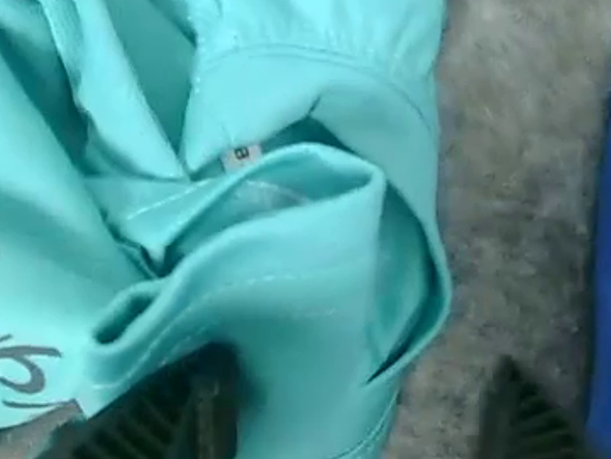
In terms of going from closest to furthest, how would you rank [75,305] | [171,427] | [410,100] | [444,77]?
[171,427] < [75,305] < [410,100] < [444,77]

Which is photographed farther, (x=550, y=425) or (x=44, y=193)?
(x=44, y=193)

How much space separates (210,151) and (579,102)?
102 mm

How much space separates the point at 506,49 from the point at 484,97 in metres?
0.013

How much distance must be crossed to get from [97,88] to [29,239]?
0.106 ft

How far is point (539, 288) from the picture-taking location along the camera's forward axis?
203 mm

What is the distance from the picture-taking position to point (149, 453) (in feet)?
0.339

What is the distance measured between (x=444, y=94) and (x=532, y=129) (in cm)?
2.5

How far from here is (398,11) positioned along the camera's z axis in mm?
156

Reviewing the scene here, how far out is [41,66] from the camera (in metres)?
0.148

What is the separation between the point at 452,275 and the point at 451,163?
0.029 meters

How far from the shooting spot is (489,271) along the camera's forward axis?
0.201 metres

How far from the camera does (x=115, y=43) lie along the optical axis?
0.144m

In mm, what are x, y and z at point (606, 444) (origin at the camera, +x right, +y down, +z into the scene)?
(73, 52, 185)

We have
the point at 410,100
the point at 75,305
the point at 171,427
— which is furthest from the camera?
the point at 410,100

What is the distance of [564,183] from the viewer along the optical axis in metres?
0.199

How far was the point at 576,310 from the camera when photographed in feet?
0.675

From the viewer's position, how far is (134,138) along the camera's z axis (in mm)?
147

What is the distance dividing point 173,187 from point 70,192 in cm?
2.0

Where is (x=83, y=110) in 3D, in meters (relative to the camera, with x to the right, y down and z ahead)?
(-0.043, -0.023, 0.149)

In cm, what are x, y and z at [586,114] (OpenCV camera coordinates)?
(7.2, -2.9, 19.8)

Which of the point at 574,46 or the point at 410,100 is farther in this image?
the point at 574,46

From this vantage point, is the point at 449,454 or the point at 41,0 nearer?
the point at 41,0
